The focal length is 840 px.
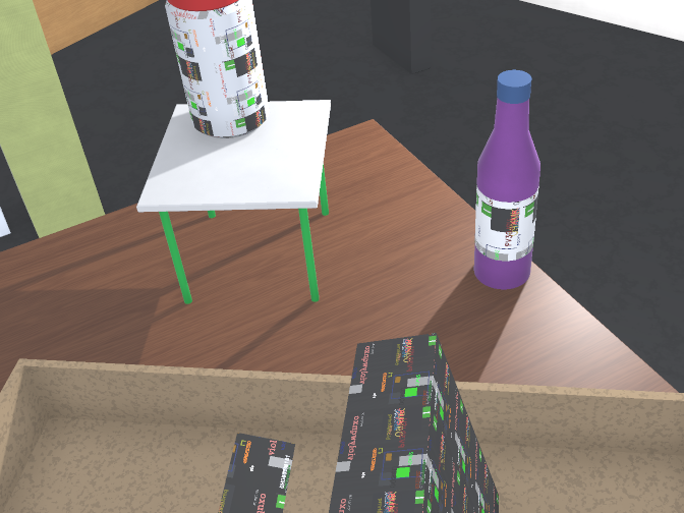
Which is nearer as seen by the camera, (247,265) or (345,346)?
(345,346)

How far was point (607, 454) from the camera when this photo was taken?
0.707 m

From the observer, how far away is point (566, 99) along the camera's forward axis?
273.5cm

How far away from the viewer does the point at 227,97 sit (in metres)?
0.827

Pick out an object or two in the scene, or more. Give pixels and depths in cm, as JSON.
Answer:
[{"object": "bottle", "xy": [507, 189], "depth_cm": 78.6}]

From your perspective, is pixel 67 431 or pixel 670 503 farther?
pixel 67 431

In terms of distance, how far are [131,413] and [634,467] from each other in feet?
1.451

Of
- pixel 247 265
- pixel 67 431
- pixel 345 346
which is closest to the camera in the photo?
pixel 67 431

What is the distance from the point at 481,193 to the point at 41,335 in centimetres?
47.1

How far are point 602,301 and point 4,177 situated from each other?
1819 millimetres

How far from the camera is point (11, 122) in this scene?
2096 mm

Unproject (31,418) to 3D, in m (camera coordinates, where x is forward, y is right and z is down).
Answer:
(0.756, -0.276, 0.144)

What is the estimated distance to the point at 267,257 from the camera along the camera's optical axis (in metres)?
0.939

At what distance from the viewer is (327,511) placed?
690 mm

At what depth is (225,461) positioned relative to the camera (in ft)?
2.412

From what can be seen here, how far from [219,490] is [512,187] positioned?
1.240 ft

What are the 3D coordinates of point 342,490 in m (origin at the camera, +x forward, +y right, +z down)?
(0.486, 0.000, 0.135)

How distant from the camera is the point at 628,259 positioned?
214.1 cm
